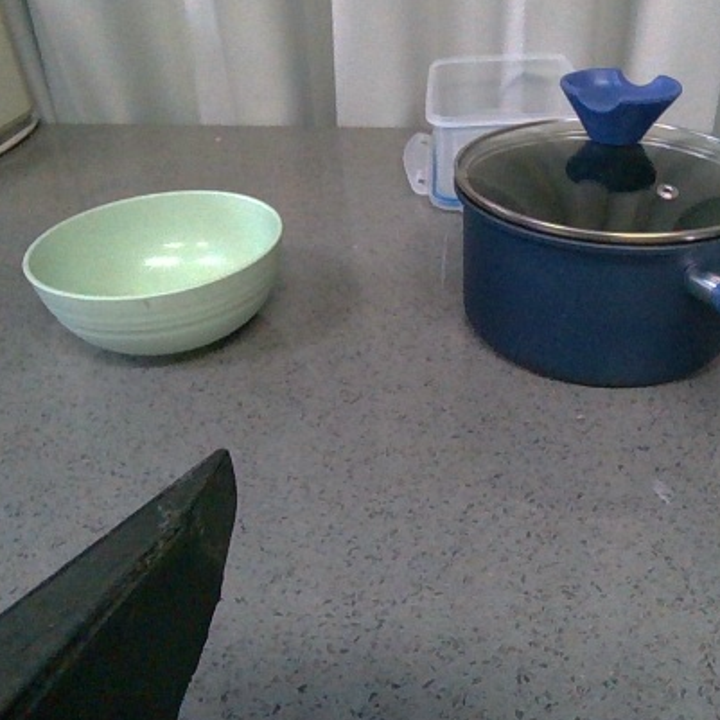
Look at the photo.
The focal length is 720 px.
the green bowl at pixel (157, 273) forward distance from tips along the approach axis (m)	0.308
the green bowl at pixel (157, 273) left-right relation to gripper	left
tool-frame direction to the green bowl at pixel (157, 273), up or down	down
